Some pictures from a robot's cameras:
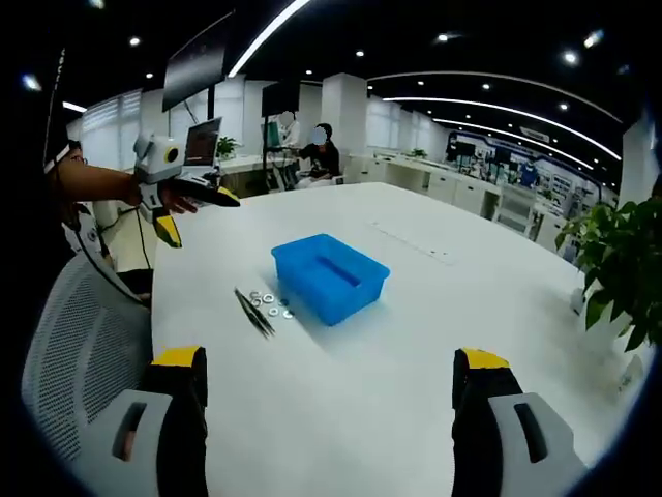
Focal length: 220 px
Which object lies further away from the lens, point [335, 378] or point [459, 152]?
point [459, 152]
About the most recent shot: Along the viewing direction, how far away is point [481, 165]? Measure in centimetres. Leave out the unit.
382
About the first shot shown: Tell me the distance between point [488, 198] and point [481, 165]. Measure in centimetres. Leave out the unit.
265
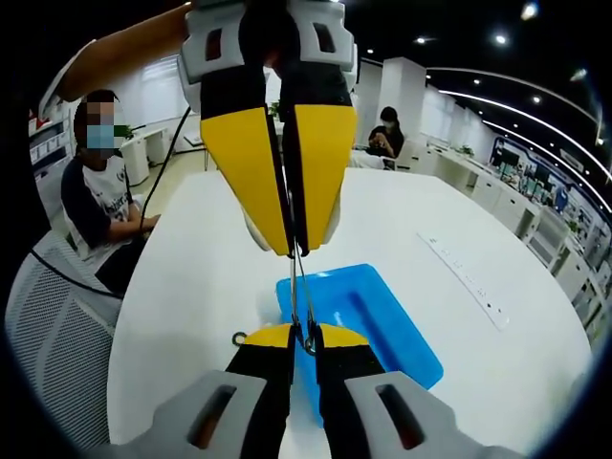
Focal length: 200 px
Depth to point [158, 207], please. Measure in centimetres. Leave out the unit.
183
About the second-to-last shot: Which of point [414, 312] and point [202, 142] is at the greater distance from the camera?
point [202, 142]
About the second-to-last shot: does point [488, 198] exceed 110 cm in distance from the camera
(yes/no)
yes
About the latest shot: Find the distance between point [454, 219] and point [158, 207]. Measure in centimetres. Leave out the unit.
254
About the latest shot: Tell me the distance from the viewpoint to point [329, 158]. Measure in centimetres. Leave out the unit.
6
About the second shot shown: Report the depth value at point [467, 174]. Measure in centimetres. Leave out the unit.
254
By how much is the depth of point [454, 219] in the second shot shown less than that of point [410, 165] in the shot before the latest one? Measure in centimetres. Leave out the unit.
237
